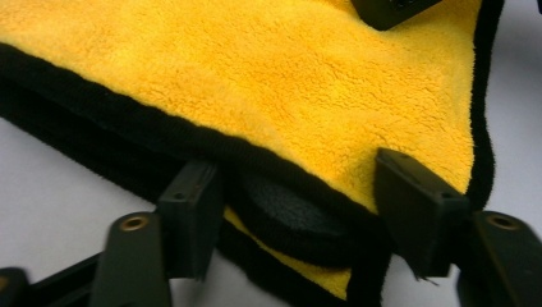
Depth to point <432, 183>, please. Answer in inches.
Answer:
About 2.8 in.
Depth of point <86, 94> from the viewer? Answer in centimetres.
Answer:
About 9.0 cm.
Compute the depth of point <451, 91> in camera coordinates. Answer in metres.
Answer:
About 0.110 m.
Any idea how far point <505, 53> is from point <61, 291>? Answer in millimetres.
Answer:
About 240 mm.
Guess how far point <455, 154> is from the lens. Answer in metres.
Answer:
About 0.097 m.
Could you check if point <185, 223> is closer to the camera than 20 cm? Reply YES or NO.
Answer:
YES.
